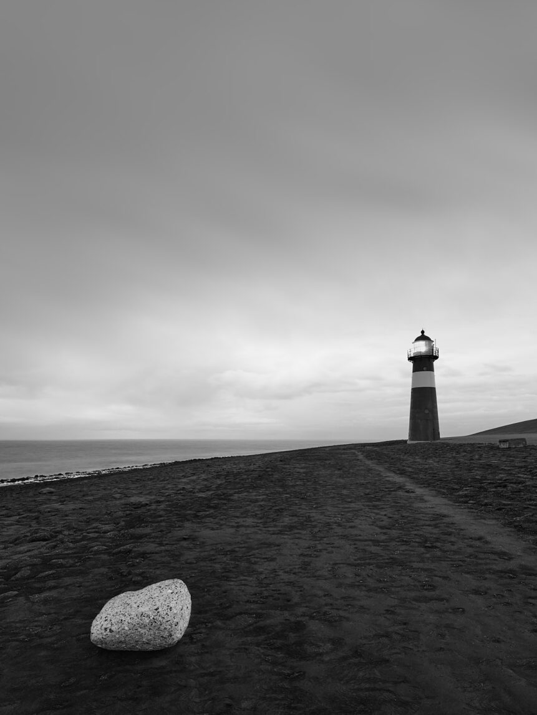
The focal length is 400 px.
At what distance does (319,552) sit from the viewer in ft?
25.0

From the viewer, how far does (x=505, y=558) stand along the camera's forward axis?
695 centimetres

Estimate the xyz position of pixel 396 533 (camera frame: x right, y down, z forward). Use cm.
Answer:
(279, 385, 870)

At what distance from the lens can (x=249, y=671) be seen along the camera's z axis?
12.8 feet

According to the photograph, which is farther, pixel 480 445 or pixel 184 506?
pixel 480 445

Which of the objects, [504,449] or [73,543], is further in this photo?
[504,449]

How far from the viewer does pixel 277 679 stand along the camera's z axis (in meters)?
3.75

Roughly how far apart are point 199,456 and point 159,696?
233ft

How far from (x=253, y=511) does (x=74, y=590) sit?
642 cm

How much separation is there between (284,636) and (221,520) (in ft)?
20.7

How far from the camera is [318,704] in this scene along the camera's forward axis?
3396 millimetres

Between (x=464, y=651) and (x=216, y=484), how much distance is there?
15710mm

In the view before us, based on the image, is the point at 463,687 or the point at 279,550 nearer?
the point at 463,687

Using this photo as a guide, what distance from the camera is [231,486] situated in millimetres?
17891

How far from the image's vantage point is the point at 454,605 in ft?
17.1

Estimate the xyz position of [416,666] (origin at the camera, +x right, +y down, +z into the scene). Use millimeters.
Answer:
(1456, 3032, 3910)

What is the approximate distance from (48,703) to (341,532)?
664 centimetres

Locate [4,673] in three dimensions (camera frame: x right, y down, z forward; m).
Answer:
(-2.61, 3.12, 3.93)

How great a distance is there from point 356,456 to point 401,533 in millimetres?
29278

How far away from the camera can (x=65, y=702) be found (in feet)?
11.4

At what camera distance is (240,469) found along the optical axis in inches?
1072

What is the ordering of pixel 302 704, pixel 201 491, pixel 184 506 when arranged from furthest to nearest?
pixel 201 491 > pixel 184 506 > pixel 302 704

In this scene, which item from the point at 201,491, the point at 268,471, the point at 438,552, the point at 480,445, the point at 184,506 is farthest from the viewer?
the point at 480,445
